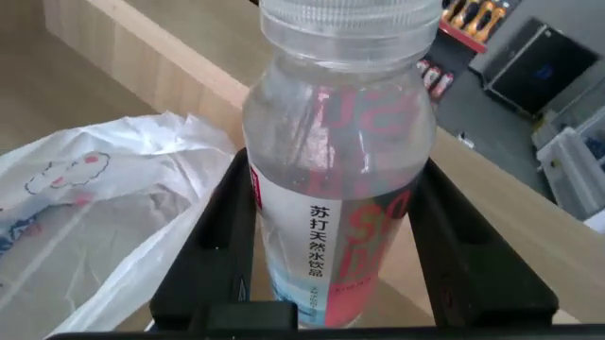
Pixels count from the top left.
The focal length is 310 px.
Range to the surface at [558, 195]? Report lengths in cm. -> About 289.5 centimetres from the camera.
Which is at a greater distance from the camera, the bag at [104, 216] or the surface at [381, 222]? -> The bag at [104, 216] is farther.
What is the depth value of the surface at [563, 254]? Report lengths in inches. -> Somewhere near 11.3 inches.
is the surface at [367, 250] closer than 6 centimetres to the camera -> no
